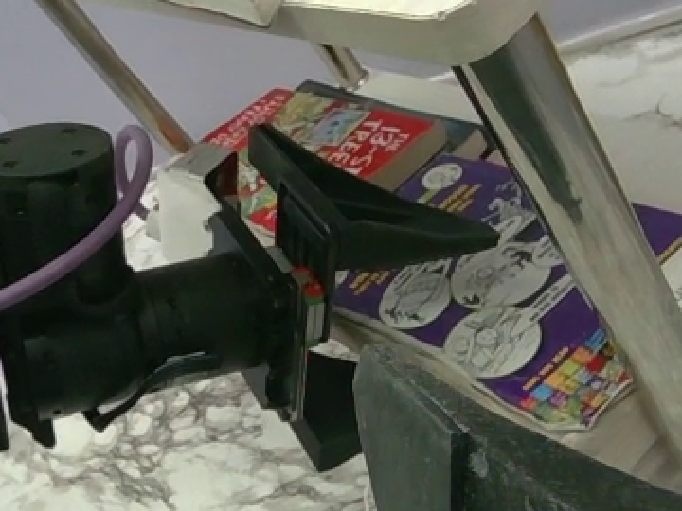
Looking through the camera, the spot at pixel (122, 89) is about 63 cm away.
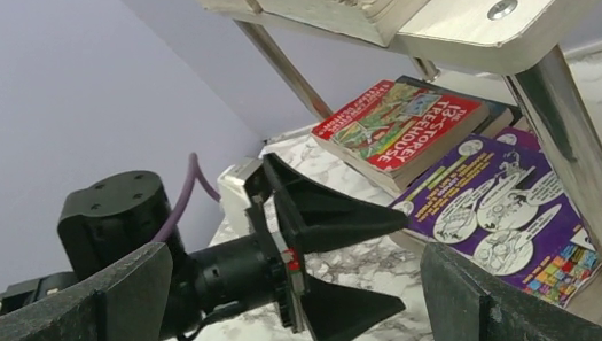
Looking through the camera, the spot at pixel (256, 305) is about 37 cm away.
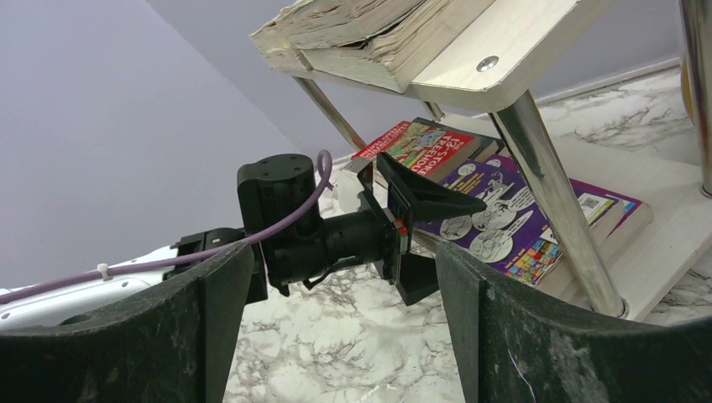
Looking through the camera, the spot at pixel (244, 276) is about 14 cm away.
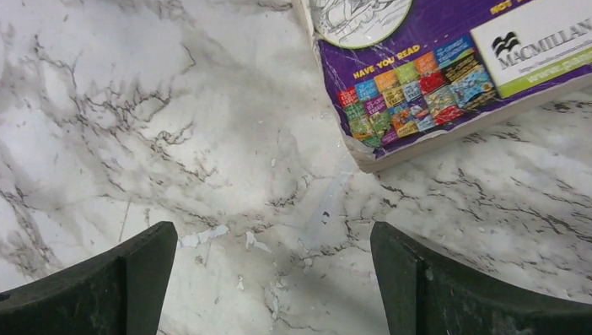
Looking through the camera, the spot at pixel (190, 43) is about 22 cm away.
